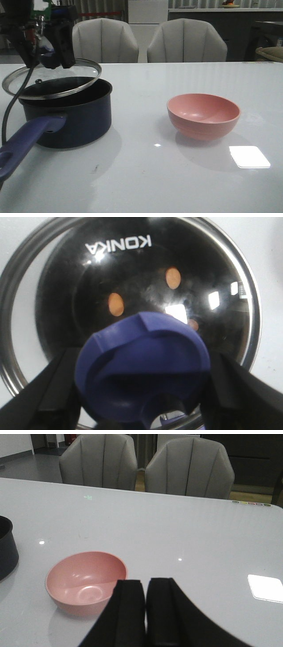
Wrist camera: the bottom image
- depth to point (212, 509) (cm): 76.7
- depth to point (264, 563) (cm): 51.1
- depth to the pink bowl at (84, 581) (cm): 41.8
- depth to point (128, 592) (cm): 9.5
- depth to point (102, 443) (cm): 134.7
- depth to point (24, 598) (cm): 39.6
